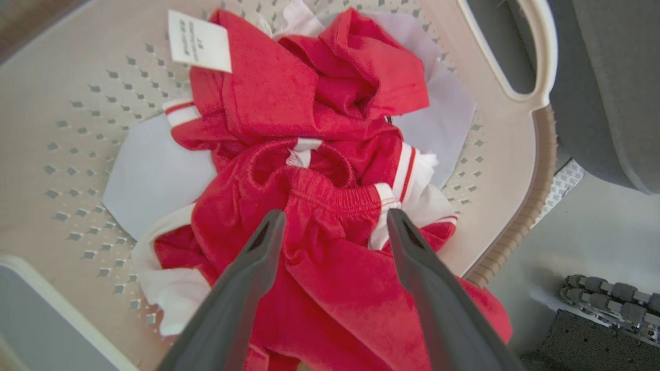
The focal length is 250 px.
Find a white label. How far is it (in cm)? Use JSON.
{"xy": [199, 41], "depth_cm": 13.7}
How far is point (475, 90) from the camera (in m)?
0.188
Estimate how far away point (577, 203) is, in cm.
40.9
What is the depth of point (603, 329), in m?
0.318
